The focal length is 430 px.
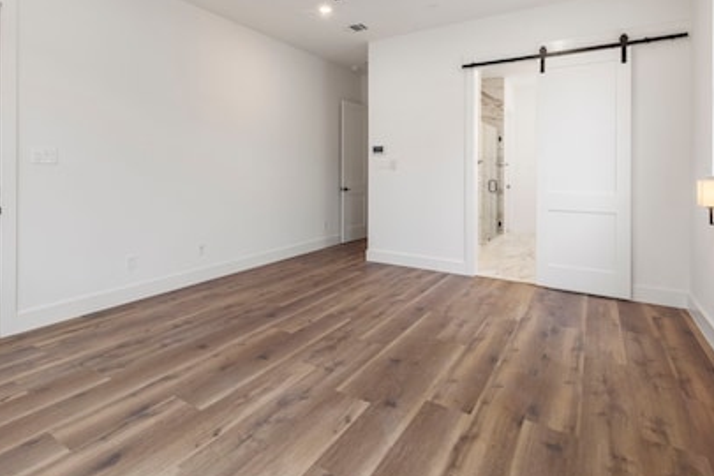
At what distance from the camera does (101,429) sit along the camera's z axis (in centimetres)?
201

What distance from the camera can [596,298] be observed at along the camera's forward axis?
442cm

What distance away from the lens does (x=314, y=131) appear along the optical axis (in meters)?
6.26

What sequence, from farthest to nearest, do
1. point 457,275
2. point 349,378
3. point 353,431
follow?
1. point 457,275
2. point 349,378
3. point 353,431

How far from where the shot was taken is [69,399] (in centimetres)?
225

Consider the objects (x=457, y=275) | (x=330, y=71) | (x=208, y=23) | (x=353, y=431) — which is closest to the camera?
(x=353, y=431)

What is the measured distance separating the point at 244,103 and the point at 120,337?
3.07 m

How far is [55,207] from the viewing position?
3.24 metres

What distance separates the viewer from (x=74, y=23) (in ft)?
10.4

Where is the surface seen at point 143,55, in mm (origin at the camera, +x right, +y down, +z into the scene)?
(-2036, -1739, 3734)

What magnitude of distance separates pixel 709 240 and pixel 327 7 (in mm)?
3937

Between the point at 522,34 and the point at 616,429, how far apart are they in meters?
3.91

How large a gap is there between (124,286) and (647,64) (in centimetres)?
527

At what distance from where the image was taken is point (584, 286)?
15.0ft

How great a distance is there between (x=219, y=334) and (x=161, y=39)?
2887mm

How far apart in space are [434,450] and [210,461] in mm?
960

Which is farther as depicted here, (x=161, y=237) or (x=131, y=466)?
(x=161, y=237)

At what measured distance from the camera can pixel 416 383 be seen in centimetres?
258

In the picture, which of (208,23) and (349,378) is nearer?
(349,378)

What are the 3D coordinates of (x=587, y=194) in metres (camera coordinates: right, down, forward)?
(2.27, -0.46, 4.44)

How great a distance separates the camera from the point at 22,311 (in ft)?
10.2

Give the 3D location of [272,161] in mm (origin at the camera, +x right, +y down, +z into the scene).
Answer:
(-1162, -1050, 5549)

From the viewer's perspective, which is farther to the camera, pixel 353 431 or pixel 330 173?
pixel 330 173
